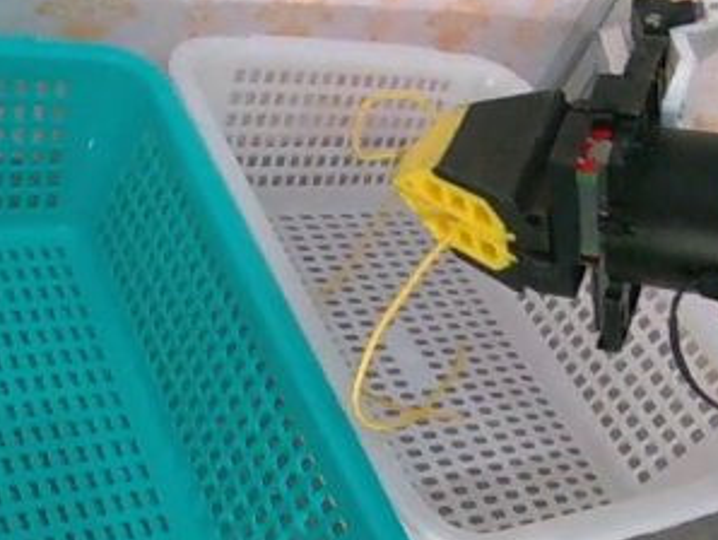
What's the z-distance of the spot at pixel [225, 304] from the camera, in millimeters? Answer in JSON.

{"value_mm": 442}

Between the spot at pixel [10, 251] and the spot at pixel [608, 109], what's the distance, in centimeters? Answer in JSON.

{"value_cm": 35}

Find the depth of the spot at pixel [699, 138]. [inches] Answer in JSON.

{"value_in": 13}

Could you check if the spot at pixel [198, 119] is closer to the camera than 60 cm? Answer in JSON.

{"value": true}

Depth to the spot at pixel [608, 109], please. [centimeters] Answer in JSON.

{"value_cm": 32}

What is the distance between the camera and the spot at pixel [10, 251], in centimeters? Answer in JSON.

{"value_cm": 53}

